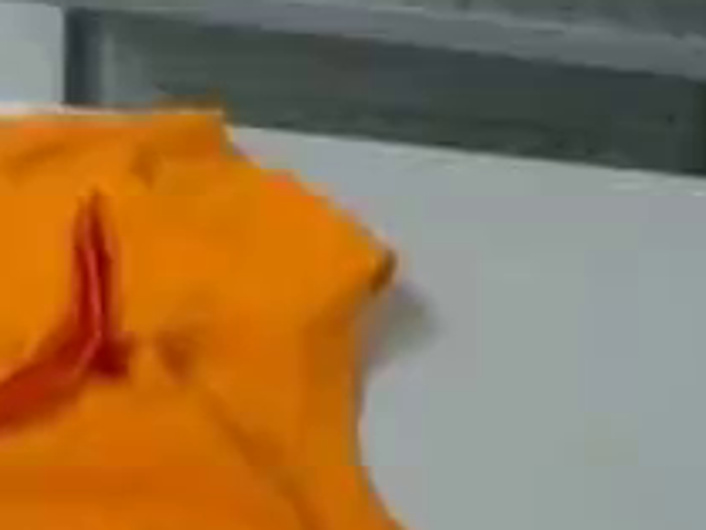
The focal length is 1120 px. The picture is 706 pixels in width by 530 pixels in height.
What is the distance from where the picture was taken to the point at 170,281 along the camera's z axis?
1.275ft

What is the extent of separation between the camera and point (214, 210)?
45.3cm

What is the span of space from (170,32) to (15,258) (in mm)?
1274

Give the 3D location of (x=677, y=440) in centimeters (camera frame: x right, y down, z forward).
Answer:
(9.6, 5.2, 32.6)

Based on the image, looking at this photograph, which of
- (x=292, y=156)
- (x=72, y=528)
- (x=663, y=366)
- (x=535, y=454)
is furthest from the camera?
(x=292, y=156)

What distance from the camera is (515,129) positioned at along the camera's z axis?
159.2 cm

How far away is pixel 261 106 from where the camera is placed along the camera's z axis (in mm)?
1642

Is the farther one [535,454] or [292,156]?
[292,156]

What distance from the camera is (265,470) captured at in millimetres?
288

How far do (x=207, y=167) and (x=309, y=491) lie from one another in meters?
0.249

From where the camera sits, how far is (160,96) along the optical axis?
5.453 ft

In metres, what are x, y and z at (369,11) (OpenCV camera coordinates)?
(0.019, -0.269, 1.225)

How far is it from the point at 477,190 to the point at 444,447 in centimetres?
22.3

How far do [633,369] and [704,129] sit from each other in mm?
1270

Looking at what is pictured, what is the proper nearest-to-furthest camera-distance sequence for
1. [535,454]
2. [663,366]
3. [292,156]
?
[535,454] → [663,366] → [292,156]

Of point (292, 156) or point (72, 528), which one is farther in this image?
point (292, 156)

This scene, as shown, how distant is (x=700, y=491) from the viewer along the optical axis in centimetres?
30.2

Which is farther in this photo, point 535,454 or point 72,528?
point 535,454

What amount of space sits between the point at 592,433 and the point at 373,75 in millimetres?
1314

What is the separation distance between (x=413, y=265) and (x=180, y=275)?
0.090 metres

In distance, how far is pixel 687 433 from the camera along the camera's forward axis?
0.331 metres

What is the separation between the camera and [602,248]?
464 millimetres

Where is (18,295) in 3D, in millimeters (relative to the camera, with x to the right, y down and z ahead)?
(-110, 10, 371)
